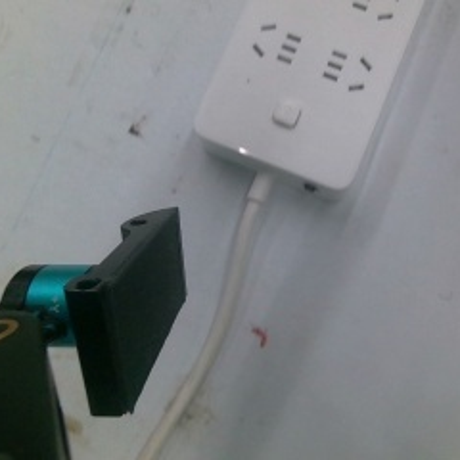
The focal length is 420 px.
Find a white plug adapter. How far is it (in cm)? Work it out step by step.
Location: (292, 110)
Opposite edges: (230, 43), (386, 102)
Apparent size = sqrt((386 - 230)^2 + (102 - 43)^2) = 167 px
True size: about 8.5 cm
Depth = focal length * true size / apparent size = 420 * 8.5 / 167 = 21.4 cm
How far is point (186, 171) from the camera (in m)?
0.23
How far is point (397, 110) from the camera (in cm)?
23.8
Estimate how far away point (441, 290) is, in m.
0.23
